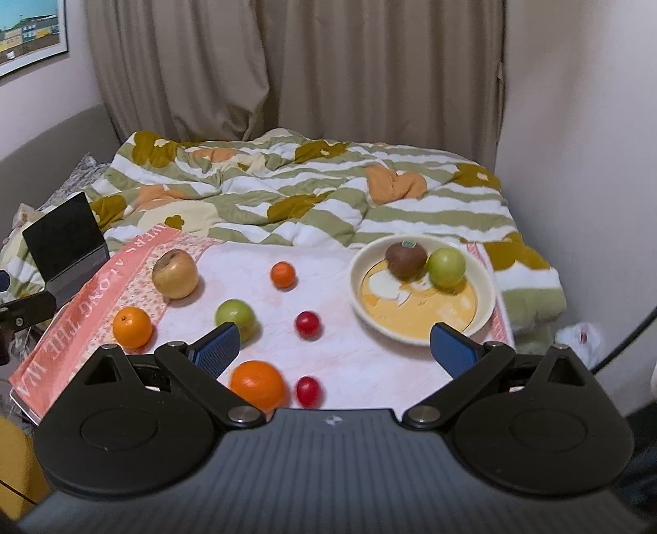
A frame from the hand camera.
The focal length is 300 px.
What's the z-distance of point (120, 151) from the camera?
1.053 meters
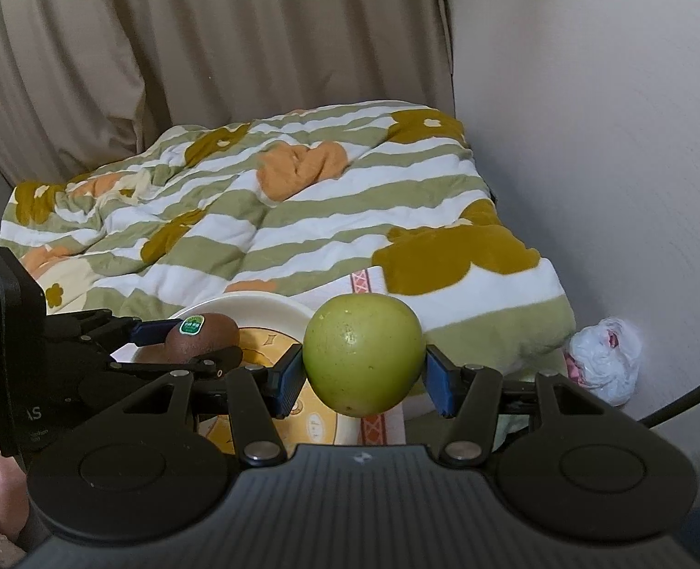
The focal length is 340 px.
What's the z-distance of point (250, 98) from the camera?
1.148 meters
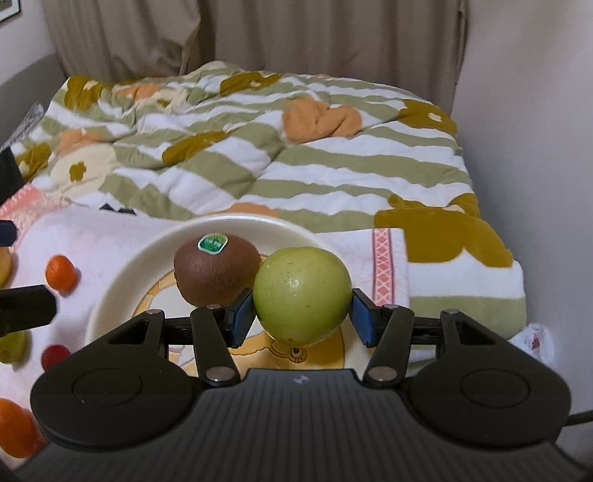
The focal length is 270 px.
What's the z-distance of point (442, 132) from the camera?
0.694 meters
